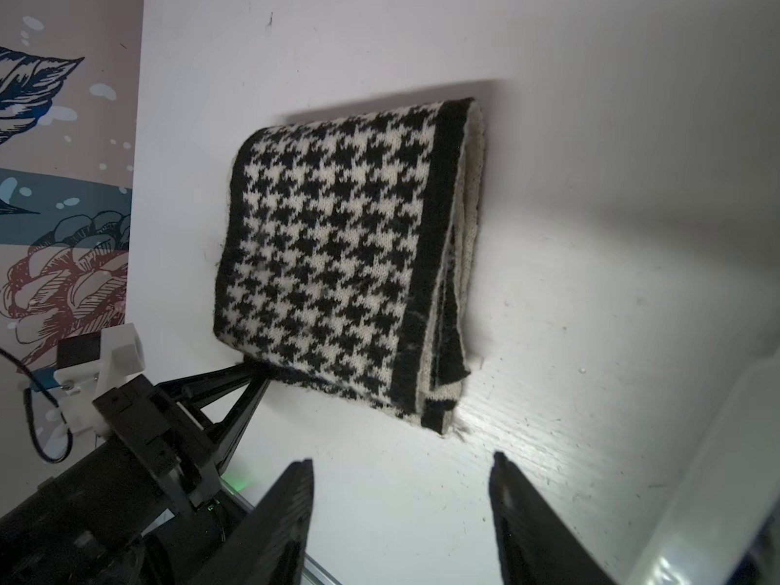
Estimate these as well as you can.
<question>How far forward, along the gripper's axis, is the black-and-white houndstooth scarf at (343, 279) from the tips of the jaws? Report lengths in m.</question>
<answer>0.138 meters</answer>
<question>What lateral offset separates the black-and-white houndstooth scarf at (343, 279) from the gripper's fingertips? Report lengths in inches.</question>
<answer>left 1.5 inches</answer>
